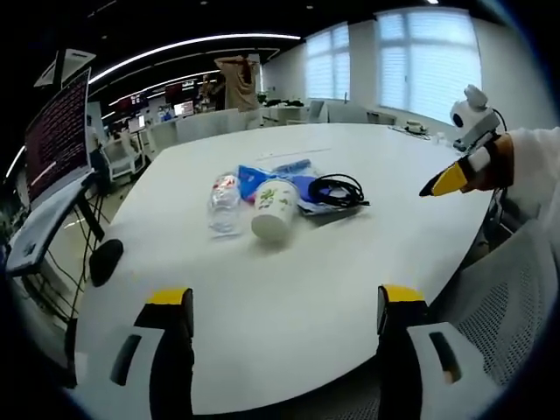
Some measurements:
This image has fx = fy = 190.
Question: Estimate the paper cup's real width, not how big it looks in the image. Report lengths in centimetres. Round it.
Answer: About 6 centimeters

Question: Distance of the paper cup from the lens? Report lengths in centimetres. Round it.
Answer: About 27 centimeters

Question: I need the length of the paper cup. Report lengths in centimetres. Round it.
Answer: About 10 centimeters

